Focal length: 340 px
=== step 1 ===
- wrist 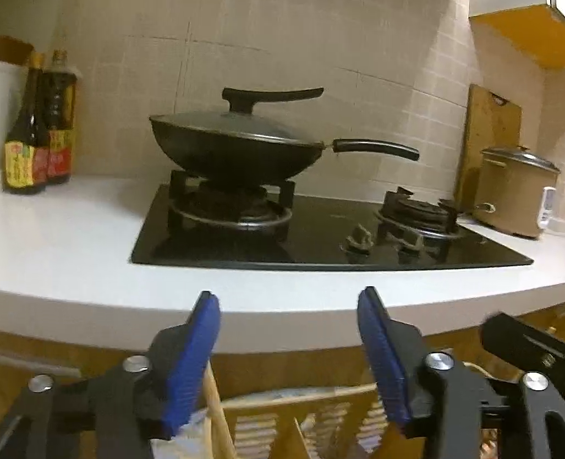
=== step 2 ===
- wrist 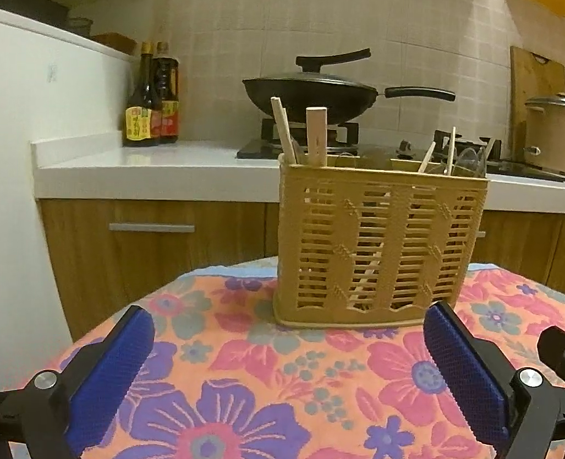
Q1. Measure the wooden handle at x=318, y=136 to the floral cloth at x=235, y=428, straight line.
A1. Around 8.1in

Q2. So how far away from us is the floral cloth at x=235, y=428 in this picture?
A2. Around 7.4in

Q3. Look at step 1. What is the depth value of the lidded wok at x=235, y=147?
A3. Around 18.2in

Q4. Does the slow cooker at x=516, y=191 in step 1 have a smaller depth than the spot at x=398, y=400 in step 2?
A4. No

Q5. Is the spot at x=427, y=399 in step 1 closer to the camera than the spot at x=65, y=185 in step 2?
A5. Yes

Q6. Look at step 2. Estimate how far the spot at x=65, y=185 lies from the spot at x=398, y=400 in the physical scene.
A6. Around 21.0in

